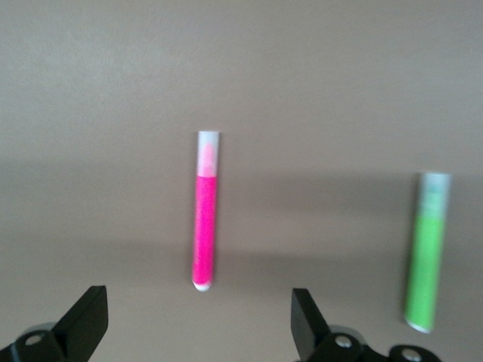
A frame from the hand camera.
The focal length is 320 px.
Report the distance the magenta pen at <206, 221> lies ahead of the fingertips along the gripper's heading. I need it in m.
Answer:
0.097 m
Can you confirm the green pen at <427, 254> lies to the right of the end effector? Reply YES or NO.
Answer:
YES
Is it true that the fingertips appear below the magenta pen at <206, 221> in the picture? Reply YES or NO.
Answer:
YES
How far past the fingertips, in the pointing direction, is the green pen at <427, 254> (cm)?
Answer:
8.3 cm
